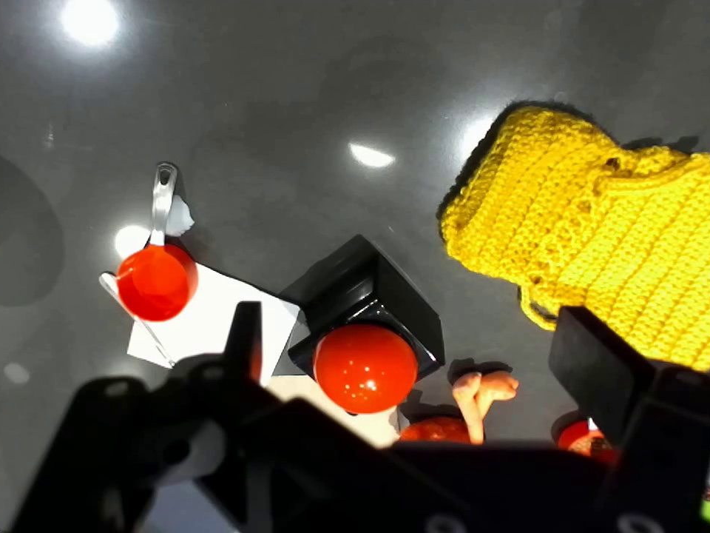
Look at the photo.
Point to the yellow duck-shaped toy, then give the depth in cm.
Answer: Not in this picture.
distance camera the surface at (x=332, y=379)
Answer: 44.5 cm.
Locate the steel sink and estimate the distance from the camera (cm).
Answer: No steel sink visible.
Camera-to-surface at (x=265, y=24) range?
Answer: 42.1 cm.
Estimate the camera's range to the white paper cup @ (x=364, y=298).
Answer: Not in frame.
